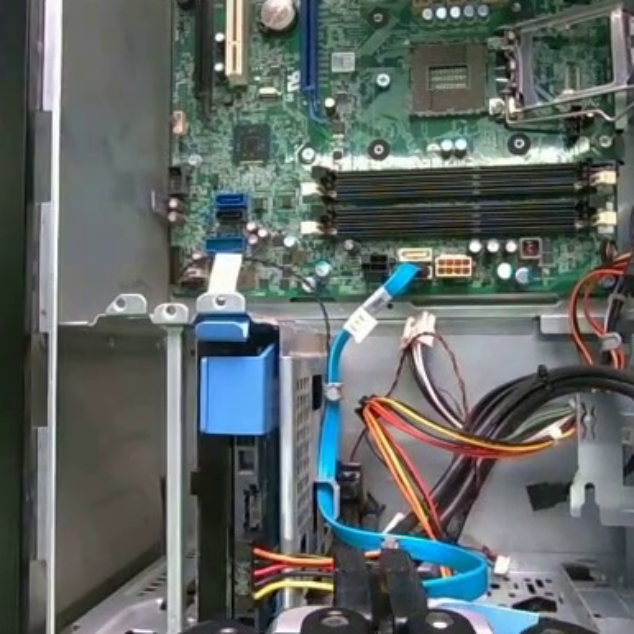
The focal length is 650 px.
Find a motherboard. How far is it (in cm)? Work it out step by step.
Location: (403, 91)
Edge pixels: (173, 110), (621, 110)
Span in the image = 621 − 173 = 448 px
Actual span ≈ 24.8 cm
Distance = focal length × actual span / span in the image = 650 × 24.8 / 448 = 36.0 cm
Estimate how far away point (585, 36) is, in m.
0.347
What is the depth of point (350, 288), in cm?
36.0
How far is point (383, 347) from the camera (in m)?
0.366
